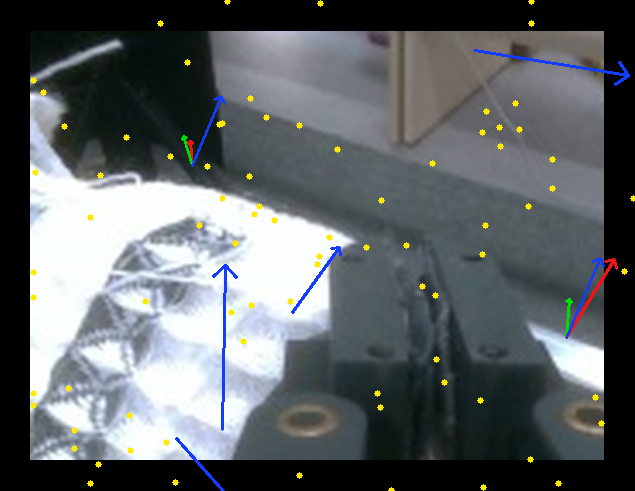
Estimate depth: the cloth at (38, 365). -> 0.10 meters
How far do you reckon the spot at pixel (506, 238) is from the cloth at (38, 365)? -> 1.52 meters
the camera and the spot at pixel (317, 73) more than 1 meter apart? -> yes
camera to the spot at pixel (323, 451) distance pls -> 0.06 meters
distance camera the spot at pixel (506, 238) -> 1.56 meters
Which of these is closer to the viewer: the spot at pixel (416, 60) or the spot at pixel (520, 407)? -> the spot at pixel (520, 407)
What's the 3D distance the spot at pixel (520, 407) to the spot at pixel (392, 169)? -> 1.72 meters
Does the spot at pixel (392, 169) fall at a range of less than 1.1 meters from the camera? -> no
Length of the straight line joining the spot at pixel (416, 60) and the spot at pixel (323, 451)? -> 1.72 meters
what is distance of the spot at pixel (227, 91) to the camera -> 2.11 meters
